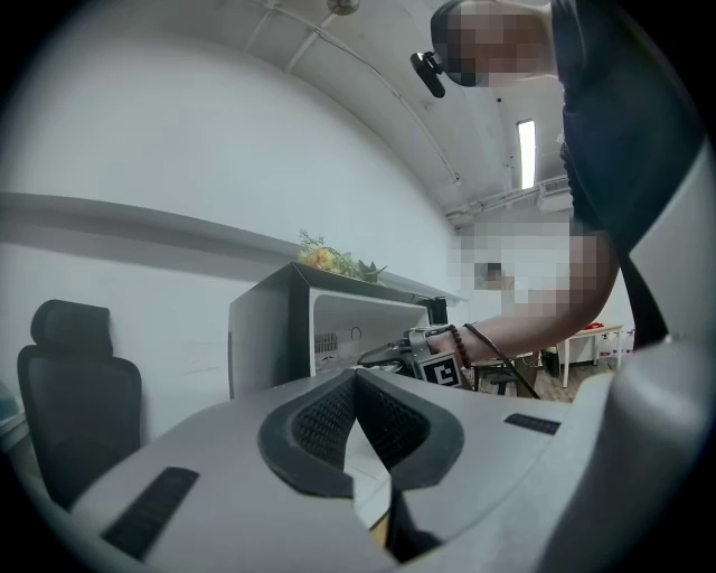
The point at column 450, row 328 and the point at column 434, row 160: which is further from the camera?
the point at column 434, row 160
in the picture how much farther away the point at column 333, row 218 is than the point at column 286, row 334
73.4 centimetres
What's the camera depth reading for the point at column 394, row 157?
164.9 centimetres
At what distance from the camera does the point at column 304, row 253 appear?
33.6 centimetres
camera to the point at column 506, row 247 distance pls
255.3 centimetres
